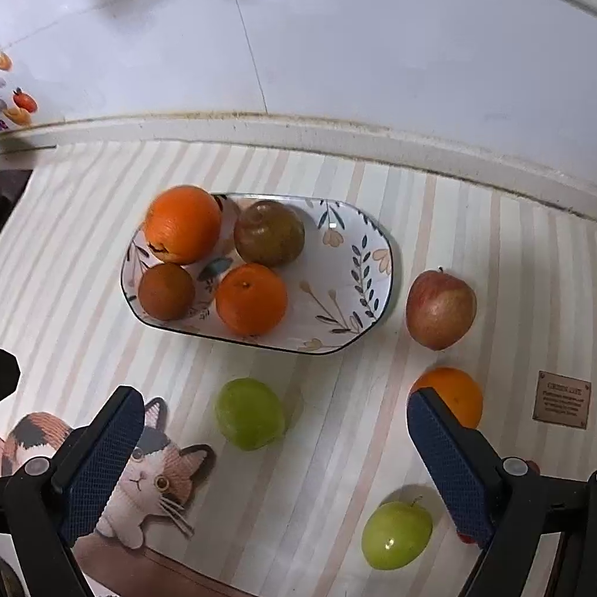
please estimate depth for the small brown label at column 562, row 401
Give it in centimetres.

I'd estimate 25.8 cm.

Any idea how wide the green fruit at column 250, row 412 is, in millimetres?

The green fruit at column 250, row 412: about 55 mm.

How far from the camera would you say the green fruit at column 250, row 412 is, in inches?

It's 10.6 in away.

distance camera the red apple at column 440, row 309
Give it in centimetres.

That's 26.0 cm.

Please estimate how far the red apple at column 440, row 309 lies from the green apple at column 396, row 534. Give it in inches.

Just about 6.9 in.

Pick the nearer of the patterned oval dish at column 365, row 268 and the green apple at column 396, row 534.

The green apple, by the look of it.

